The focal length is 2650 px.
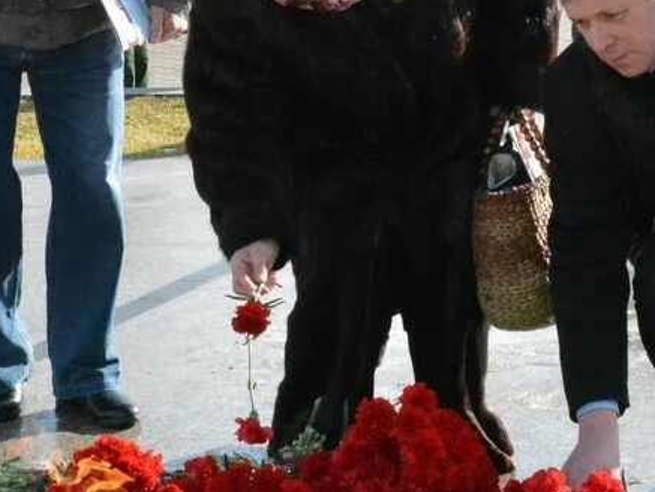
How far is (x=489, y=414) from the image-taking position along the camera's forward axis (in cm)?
549

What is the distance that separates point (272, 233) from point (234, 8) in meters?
0.45

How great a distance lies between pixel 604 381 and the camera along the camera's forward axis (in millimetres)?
4737

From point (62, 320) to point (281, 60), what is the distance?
1.22 metres

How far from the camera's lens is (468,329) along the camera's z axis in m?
5.34

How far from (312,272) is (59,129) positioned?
3.51ft

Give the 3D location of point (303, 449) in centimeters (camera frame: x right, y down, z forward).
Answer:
(-5, 41, 537)

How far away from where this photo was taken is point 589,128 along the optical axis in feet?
15.9

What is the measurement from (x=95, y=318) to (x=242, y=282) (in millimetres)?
1065

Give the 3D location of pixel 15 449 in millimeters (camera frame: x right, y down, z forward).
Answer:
(-699, 455, 5981)

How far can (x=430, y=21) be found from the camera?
16.5ft

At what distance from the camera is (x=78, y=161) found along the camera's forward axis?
6113mm

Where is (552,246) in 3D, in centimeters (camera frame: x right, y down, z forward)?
(42, 0, 491)

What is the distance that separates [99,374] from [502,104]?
1420 mm

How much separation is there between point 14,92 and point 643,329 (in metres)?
1.80

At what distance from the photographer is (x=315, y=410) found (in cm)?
548

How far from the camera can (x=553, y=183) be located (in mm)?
4922

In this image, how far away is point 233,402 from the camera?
6.33 metres
